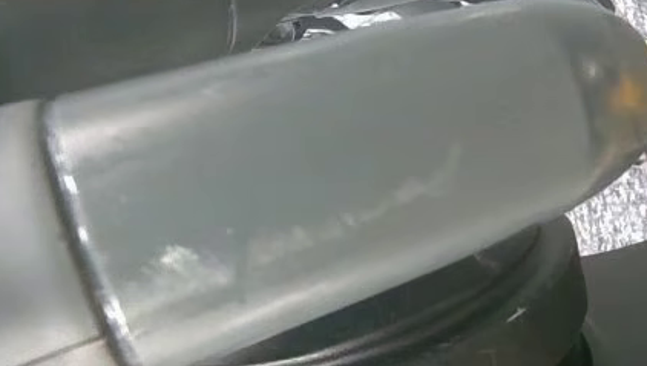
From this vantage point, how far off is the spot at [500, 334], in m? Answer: 0.118 m, roughly.
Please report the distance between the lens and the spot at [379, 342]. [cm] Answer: 11.7 cm or so.
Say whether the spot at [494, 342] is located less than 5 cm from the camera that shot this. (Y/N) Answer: N
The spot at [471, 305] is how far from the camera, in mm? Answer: The depth is 122 mm.
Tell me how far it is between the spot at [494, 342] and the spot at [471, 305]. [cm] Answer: The distance is about 0.8 cm.
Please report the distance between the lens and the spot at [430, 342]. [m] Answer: Maybe 0.117 m.
